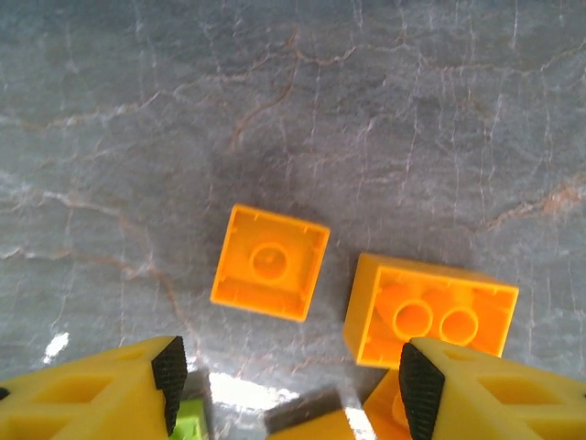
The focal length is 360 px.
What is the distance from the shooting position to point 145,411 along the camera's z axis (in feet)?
0.230

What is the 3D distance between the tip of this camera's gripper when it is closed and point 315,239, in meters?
0.041

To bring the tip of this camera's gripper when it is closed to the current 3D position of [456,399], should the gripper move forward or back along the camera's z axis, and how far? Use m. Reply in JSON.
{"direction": "back", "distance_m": 0.028}

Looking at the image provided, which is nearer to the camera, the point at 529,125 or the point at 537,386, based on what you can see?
the point at 537,386

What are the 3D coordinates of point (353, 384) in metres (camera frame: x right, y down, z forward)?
(0.025, 0.063, 0.137)

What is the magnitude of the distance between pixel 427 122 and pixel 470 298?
0.204 ft

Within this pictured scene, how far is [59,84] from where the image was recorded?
11.4 centimetres

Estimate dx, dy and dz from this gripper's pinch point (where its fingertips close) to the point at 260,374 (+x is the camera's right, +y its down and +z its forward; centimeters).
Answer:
(-1.2, 2.2, 4.0)

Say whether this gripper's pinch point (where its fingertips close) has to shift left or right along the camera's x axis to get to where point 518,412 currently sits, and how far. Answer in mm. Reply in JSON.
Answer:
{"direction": "right", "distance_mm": 36}

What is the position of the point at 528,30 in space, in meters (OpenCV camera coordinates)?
(0.086, -0.068, 0.127)

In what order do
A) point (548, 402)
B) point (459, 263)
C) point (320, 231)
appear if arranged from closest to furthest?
1. point (548, 402)
2. point (320, 231)
3. point (459, 263)

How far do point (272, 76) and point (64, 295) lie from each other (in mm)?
103

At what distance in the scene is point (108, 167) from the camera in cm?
11.9

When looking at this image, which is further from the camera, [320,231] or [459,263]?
[459,263]

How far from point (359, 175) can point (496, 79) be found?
0.199ft

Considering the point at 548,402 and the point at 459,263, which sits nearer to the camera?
the point at 548,402

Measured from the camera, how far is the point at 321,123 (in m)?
0.124

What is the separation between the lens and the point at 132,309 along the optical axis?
0.412 feet

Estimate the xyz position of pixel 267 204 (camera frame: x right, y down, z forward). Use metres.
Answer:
(-0.007, -0.006, 0.126)

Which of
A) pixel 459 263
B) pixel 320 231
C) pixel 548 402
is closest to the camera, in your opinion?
pixel 548 402

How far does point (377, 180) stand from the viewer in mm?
128

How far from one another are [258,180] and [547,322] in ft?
0.418

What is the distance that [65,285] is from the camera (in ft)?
0.401

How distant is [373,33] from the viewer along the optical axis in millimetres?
122

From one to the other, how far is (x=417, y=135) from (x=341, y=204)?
0.037 meters

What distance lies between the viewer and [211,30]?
117mm
